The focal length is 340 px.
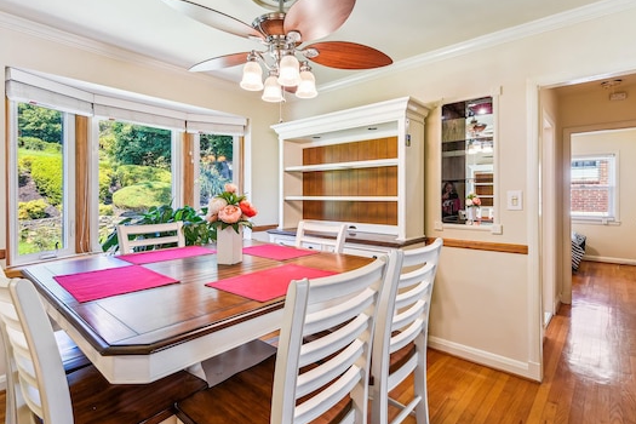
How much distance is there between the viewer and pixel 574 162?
6.19 m

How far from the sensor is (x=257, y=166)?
373cm

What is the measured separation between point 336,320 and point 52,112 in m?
2.84

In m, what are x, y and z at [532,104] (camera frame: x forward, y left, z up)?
(2.31, -1.48, 0.74)

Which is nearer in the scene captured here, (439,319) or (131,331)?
(131,331)

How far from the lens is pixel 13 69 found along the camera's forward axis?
7.00 ft

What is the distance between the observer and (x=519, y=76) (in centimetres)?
236

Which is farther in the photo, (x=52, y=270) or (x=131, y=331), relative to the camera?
(x=52, y=270)

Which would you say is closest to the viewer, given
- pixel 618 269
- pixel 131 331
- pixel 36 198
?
pixel 131 331

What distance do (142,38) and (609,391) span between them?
3.98 metres

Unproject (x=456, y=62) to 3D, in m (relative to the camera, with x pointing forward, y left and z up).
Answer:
(2.64, -1.10, 1.20)

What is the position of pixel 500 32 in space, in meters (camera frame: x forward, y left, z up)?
(2.36, -1.30, 1.29)

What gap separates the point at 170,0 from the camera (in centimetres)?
126

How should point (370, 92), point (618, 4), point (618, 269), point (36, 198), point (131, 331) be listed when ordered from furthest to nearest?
1. point (618, 269)
2. point (370, 92)
3. point (36, 198)
4. point (618, 4)
5. point (131, 331)

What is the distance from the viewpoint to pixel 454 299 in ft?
8.93

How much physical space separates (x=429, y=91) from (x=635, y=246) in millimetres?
5398

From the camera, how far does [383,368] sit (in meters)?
1.28

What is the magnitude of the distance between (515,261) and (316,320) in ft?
6.80

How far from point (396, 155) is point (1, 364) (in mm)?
3280

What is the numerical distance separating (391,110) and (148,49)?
78.3 inches

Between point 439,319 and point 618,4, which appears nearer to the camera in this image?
point 618,4

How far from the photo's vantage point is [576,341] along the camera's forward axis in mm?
2995

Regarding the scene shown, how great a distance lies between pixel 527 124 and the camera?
2.34 m
